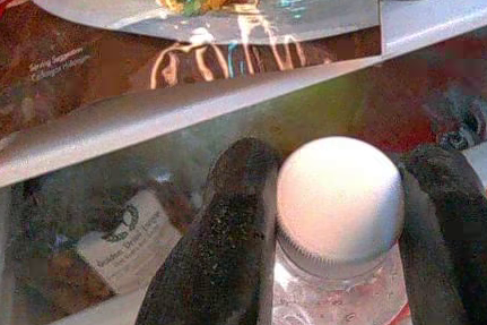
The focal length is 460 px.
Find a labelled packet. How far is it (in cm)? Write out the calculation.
Location: (125, 240)
Edges: (98, 275), (168, 217)
Size in pixels = sqrt((168 - 98)^2 + (275 - 217)^2) = 91 px
True size: about 4.4 cm
Depth = focal length * true size / size in pixels = 460 * 4.4 / 91 = 22.2 cm
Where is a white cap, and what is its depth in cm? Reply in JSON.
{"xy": [339, 201], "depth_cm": 9.0}
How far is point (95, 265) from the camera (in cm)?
22.6
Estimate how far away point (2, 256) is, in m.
0.215
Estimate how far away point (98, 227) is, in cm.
23.5
